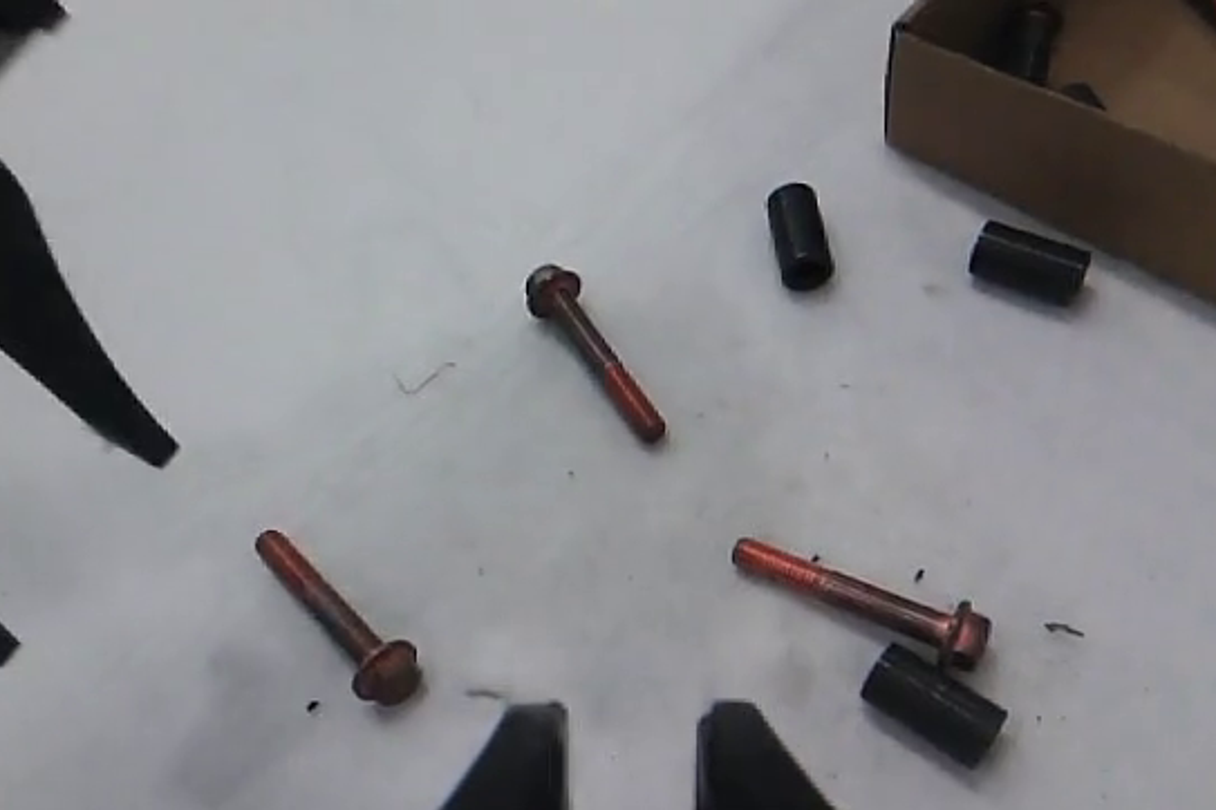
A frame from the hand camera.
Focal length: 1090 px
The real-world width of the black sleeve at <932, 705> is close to 1.7 cm.
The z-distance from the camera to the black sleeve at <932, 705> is 28.4 cm.
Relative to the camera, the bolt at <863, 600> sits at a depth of 30.6 cm.
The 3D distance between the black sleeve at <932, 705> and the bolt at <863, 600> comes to 3.5 cm.
